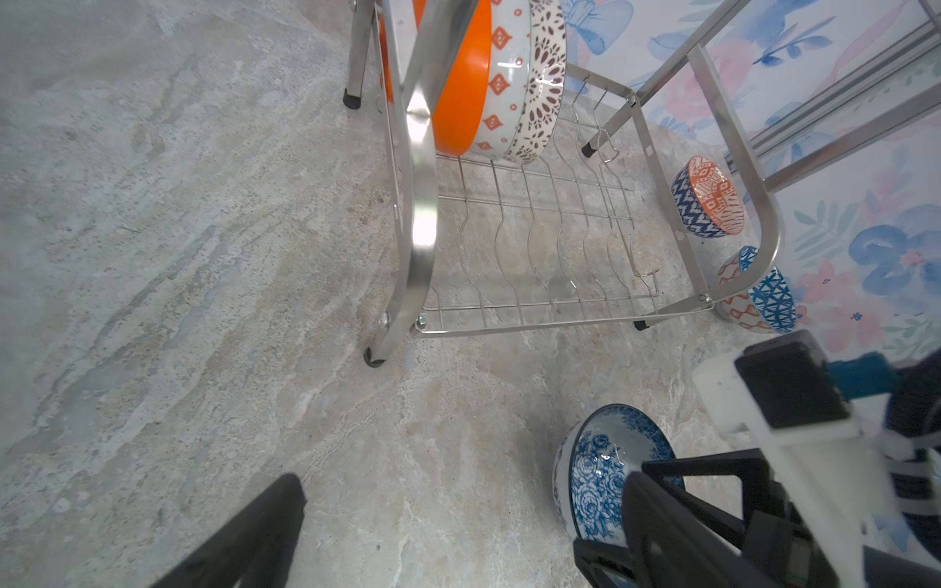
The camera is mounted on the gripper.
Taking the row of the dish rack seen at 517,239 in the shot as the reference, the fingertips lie below it.
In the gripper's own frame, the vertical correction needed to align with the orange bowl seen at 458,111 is 9 cm up.
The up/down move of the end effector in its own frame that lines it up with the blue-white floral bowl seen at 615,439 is 14 cm down.
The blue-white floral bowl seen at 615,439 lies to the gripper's right.
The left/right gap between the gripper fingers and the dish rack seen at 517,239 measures 6 cm right.
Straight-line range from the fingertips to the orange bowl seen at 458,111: 21 cm.
